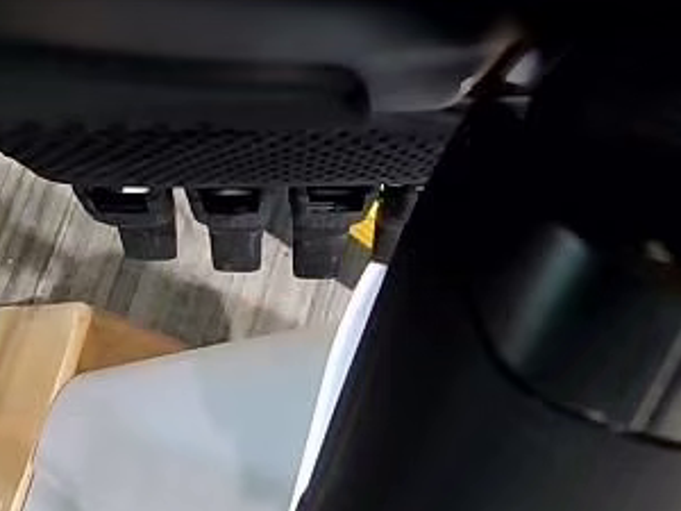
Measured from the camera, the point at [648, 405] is 0.055 m away.
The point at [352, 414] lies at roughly 0.068 m from the camera.
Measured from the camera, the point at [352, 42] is 0.054 m away.
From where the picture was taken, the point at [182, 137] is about 0.089 m away.
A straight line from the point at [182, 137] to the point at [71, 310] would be 0.389 m long.
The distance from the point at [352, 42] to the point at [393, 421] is 0.033 m.
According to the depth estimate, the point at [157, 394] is 0.335 m from the camera.
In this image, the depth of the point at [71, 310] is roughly 0.442 m.
